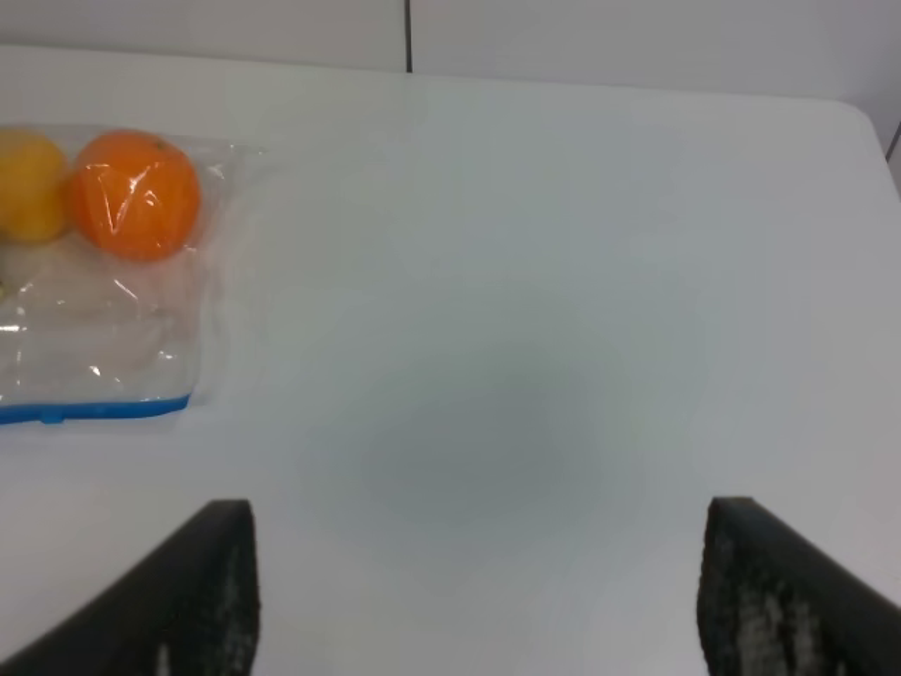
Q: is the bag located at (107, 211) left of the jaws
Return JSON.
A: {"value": true}
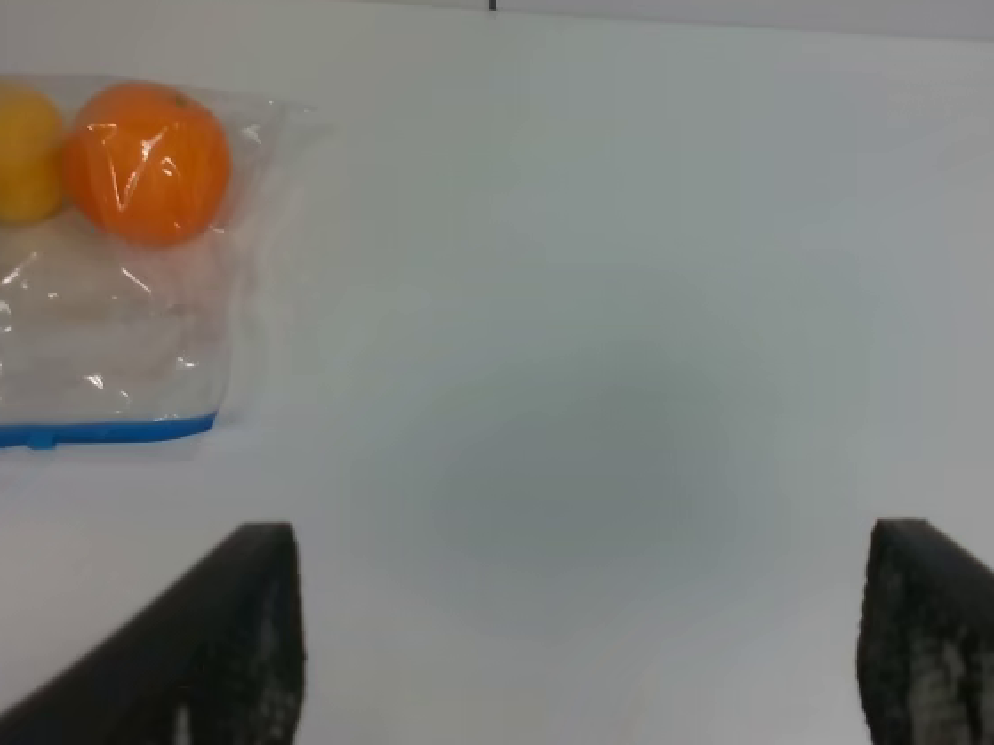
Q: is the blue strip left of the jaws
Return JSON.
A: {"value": true}
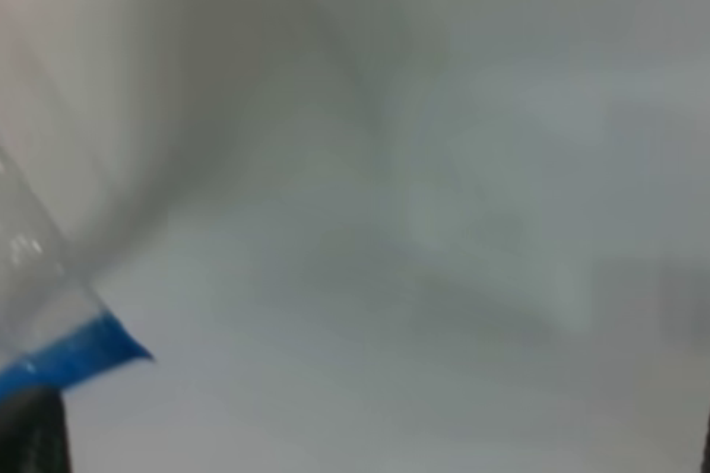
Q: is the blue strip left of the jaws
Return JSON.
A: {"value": true}
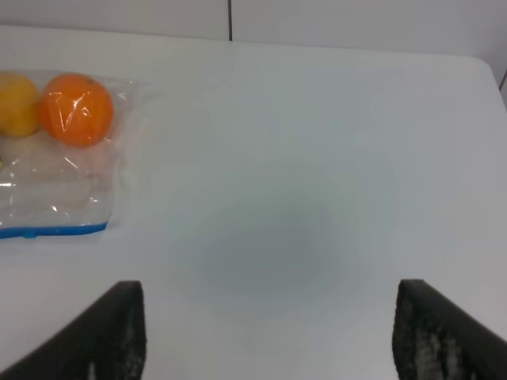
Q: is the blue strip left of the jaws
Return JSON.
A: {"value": true}
